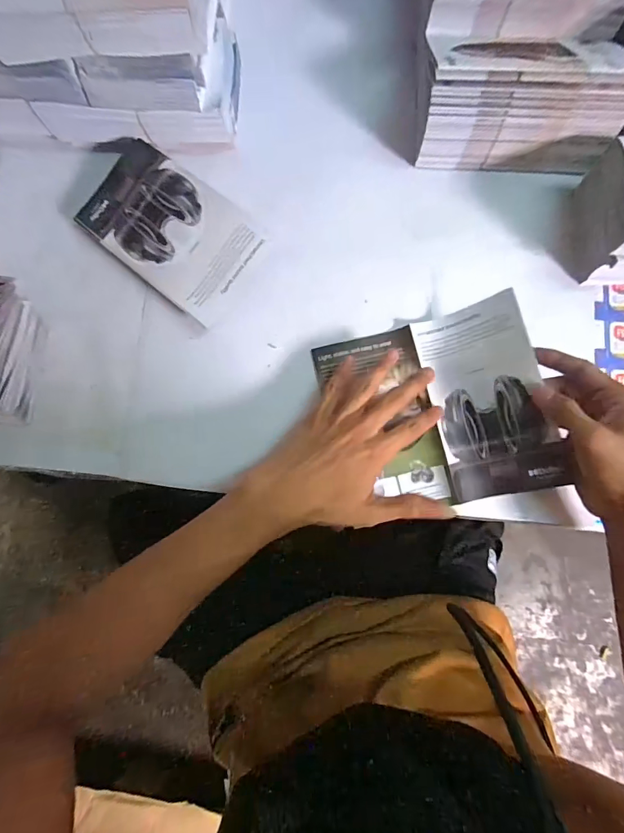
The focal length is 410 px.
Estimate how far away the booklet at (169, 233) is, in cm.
39.6
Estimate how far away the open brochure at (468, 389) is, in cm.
37.3
